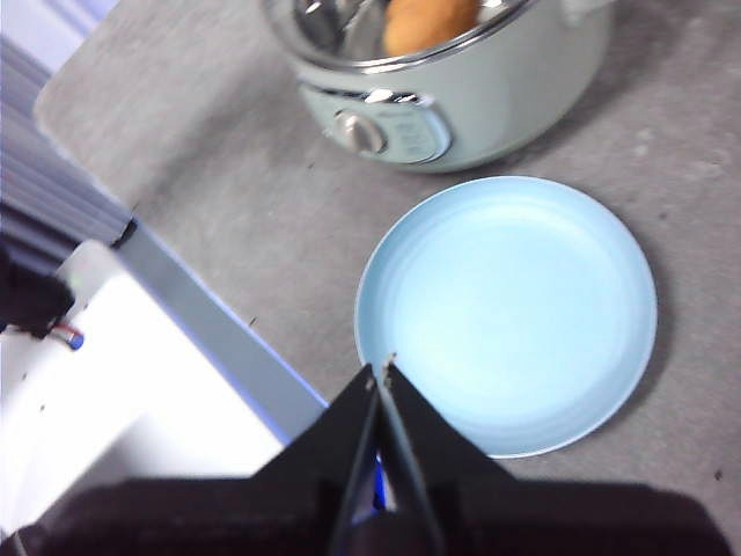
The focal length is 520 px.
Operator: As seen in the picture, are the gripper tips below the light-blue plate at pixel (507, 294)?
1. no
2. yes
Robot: 2
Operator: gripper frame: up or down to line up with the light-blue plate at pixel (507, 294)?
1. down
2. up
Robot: 1
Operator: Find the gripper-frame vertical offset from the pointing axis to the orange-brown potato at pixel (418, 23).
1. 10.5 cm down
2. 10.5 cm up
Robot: 2
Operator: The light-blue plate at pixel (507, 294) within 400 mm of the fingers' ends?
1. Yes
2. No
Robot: 1
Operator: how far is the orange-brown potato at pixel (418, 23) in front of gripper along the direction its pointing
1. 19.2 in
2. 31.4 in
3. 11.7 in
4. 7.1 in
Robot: 3
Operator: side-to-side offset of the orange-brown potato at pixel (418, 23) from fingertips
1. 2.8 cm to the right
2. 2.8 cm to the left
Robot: 1
